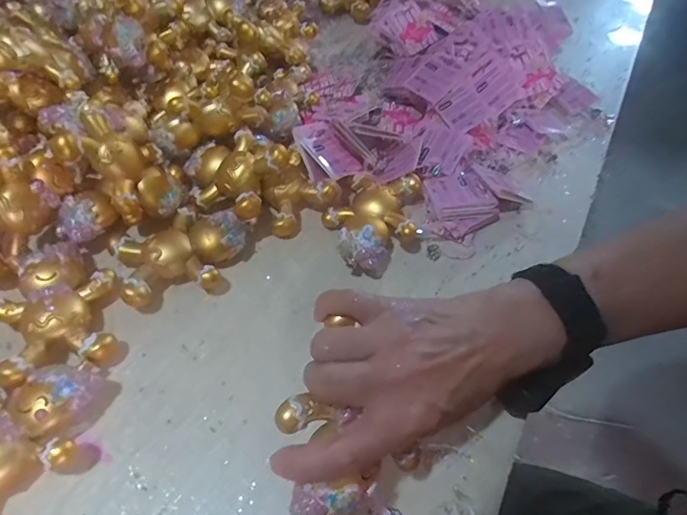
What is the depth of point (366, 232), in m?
0.381
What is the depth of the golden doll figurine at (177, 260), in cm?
37.6
